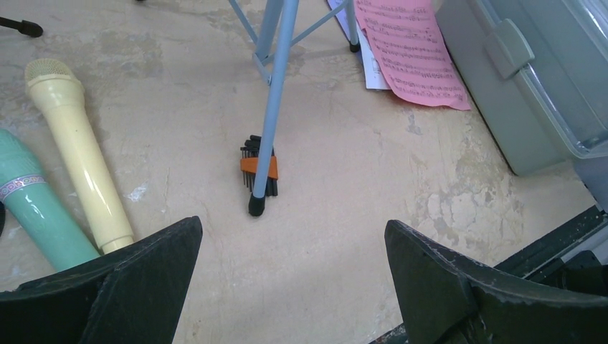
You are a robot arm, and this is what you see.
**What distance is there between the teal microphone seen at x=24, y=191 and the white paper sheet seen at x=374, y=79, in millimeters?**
The straight-line distance between the teal microphone seen at x=24, y=191 and the white paper sheet seen at x=374, y=79 is 487 millimetres.

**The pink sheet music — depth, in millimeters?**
Looking through the camera, the pink sheet music is about 628 millimetres away.

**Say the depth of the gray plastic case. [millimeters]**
The depth of the gray plastic case is 500 millimetres.

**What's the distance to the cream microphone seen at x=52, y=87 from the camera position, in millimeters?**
The cream microphone seen at x=52, y=87 has a depth from the camera of 315 millimetres.

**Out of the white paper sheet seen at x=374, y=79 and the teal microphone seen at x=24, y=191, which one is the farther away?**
When the white paper sheet seen at x=374, y=79 and the teal microphone seen at x=24, y=191 are compared by camera distance, the farther is the white paper sheet.

